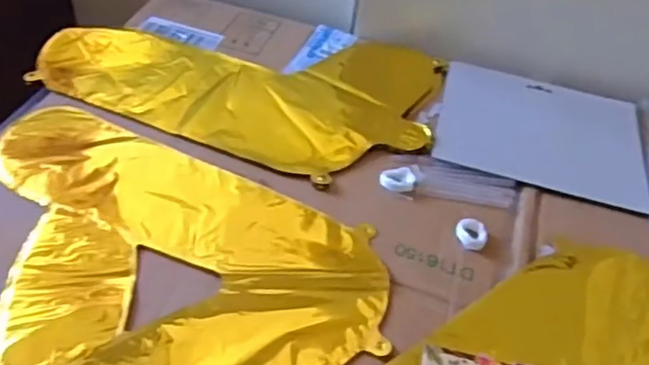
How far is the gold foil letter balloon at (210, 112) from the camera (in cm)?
68.2
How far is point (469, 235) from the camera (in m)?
0.52
